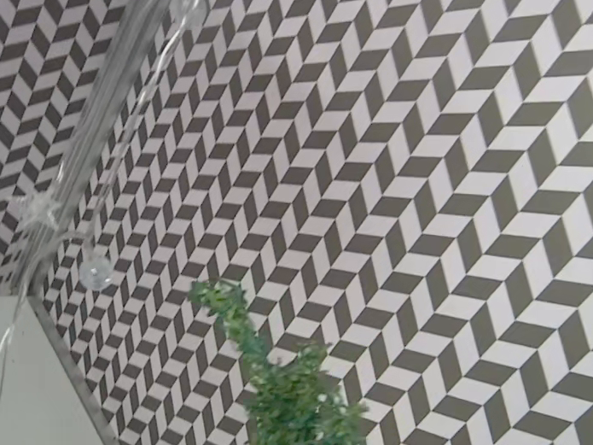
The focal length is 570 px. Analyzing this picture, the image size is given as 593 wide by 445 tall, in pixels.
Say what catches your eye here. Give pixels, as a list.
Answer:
- string light (189, 7)

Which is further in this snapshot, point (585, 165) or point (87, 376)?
point (87, 376)

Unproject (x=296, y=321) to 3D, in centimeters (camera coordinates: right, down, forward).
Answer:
(-0.4, 9.1, 55.9)

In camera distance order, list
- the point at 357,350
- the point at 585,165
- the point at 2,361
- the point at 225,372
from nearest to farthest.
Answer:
the point at 585,165
the point at 357,350
the point at 225,372
the point at 2,361

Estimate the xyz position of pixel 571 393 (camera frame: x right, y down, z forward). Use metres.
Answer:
(0.188, 0.114, 0.436)

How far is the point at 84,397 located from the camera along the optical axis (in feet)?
2.39

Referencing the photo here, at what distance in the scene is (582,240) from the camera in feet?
1.45

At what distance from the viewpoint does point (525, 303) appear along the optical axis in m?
0.46

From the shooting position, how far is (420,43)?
20.33 inches

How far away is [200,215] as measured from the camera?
2.081 ft

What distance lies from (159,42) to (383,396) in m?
0.46

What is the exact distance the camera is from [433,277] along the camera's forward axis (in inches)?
19.41

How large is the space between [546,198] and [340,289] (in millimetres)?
176

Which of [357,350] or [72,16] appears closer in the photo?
[357,350]

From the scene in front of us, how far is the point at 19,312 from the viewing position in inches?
31.15

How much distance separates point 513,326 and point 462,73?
18.9 centimetres

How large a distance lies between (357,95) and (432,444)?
0.941 ft

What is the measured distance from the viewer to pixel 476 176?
0.48 m
